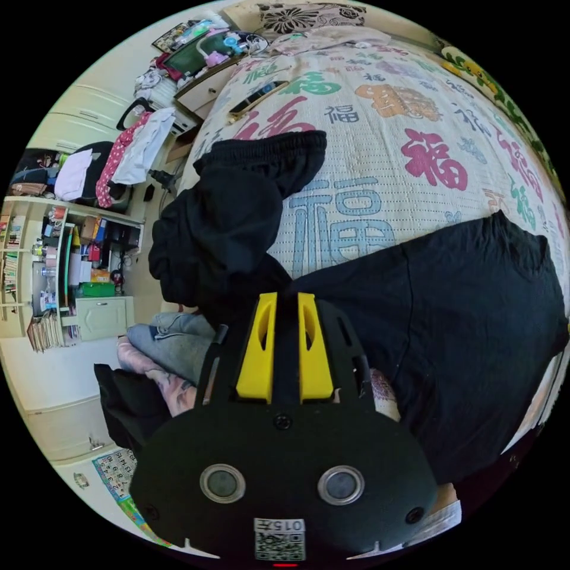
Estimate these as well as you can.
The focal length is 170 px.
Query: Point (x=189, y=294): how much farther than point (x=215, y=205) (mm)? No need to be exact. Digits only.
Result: 39
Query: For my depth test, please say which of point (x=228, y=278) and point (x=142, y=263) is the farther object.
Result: point (x=142, y=263)
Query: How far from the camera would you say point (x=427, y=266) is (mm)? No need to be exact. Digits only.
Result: 169
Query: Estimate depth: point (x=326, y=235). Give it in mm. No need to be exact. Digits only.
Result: 214
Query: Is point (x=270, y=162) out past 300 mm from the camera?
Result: no
